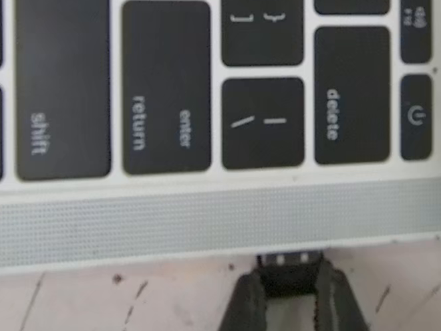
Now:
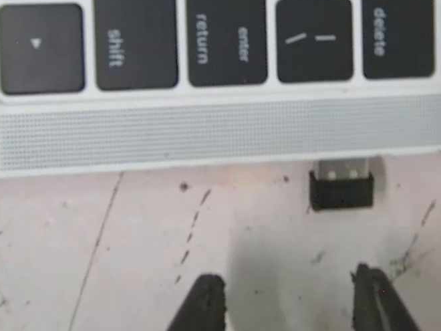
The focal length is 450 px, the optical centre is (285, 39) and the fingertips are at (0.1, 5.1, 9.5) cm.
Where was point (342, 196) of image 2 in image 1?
[292, 280]
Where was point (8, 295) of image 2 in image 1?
out of view
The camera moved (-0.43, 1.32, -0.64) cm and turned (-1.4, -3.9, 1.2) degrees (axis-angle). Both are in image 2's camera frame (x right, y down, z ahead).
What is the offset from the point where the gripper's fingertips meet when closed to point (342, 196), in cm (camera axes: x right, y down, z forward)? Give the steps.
In image 1: (292, 280)
Lens distortion: small
Without the rotation = (292, 280) rotated by (1.4, 3.9, -1.2) degrees = (327, 266)
Parallax in y = 266 - 196 = 70 px
Pixels from centre = 266 - 39 = 227 px
Depth = (focal length * move down - pixels from centre * move ahead) / parallax = (450 * 1.32 - 227 * (-0.64)) / 70 = (594 - (-145.28)) / 70 = 739.28 / 70 = 10.6 cm
Right of the camera: about 1.3 cm
Down from the camera: about 3.5 cm
From the fingertips = (right, down, depth) - fingertips = (1.3, 3.5, 10.6) - (0.1, 5.1, 9.5) = (1.2, -1.6, 1.1) cm
Between the fingers? no
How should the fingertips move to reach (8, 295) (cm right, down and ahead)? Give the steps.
In image 1: out of view, so can't triangulate
Depth: about 10.0 cm
Right of the camera: about -6.2 cm
Down from the camera: about 5.3 cm
From the fingertips = (right, down, depth) - fingertips = (-6.2, 5.3, 10.0) - (0.1, 5.1, 9.5) = (-6.3, 0.2, 0.5) cm
Between the fingers? no
